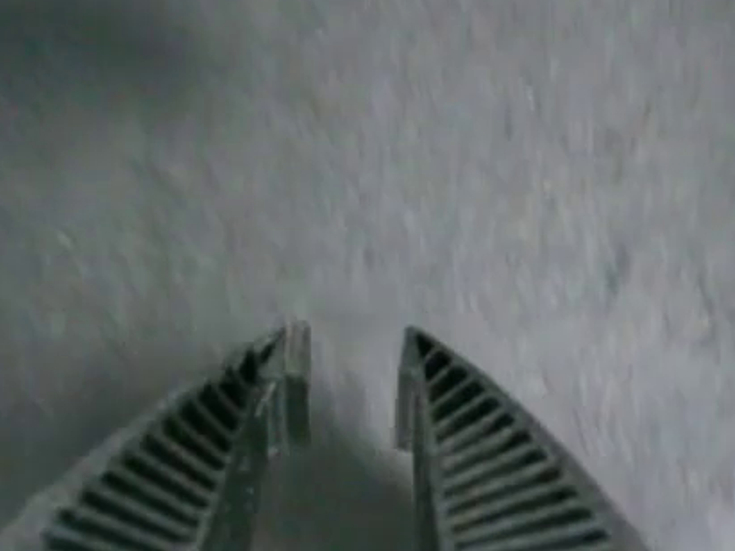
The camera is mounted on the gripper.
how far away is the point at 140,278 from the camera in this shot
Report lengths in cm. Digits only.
19.3

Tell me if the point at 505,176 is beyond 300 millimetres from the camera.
no

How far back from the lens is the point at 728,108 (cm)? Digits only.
17.7

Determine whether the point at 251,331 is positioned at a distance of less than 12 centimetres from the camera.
no

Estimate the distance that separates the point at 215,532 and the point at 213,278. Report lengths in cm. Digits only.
10.3

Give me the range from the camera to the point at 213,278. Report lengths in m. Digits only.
0.192

